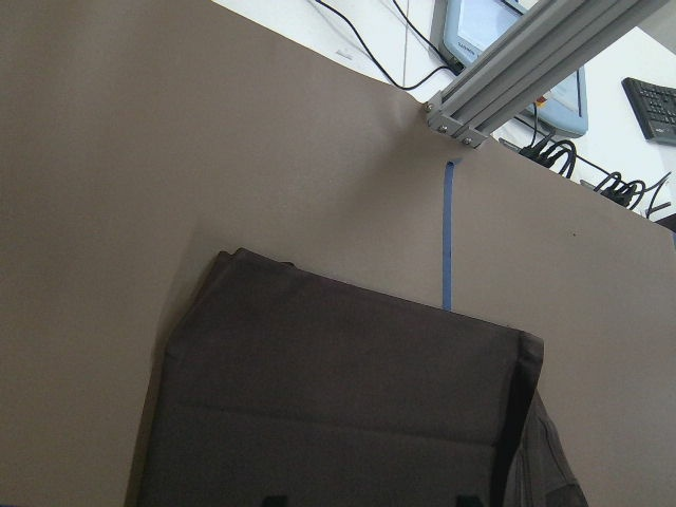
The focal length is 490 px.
Question: quick check: the spot at (x=48, y=125) or the spot at (x=581, y=126) closer to cam? Tell me briefly.
Answer: The spot at (x=48, y=125).

Question: Which is at less depth: the spot at (x=195, y=116) or the spot at (x=68, y=180)? Tell me briefly.
Answer: The spot at (x=68, y=180), I think.

Question: Depth to the spot at (x=8, y=47), please. Answer in a sentence.
Answer: It's 32.9 centimetres away.

Question: Estimate how far from the lens the spot at (x=208, y=157) is. Tell me briefly.
Answer: Estimated at 37.4 centimetres.

Question: i need the depth for the spot at (x=188, y=41)
Tell me briefly.
Answer: Approximately 40.2 centimetres.

Question: Measure how far the spot at (x=48, y=125) and the spot at (x=208, y=157) are from each other. Tell me briefly.
Answer: Roughly 10.6 centimetres in a straight line.

Question: What is the true 3D distance from the spot at (x=8, y=47) to the spot at (x=195, y=116)? Tell me briefly.
Answer: Looks like 12.8 centimetres.

